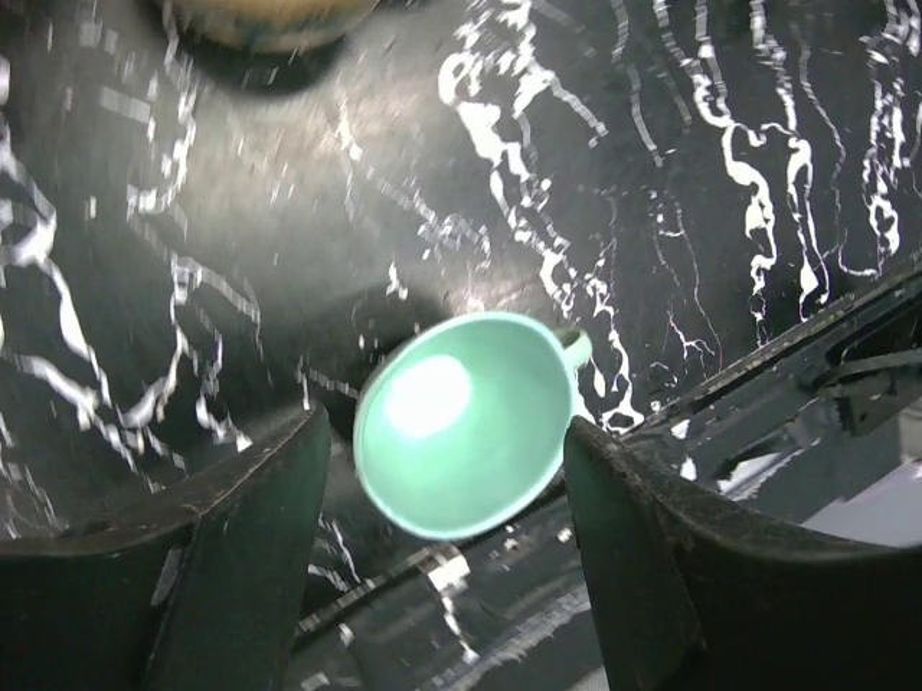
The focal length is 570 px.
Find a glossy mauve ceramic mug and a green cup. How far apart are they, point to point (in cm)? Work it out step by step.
Glossy mauve ceramic mug: pixel (254, 25), depth ≈ 17.7 cm
Green cup: pixel (466, 413), depth ≈ 27.9 cm
Difference across the image ≈ 15.1 cm
Depth difference = 27.9 − 17.7 = 10.2 cm
Total distance = √(difference across the image² + depth difference²) = √(15.1² + 10.2²) = 18.2 cm
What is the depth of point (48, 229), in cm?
21.2
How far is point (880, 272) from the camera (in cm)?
37.7
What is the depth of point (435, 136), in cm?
25.9
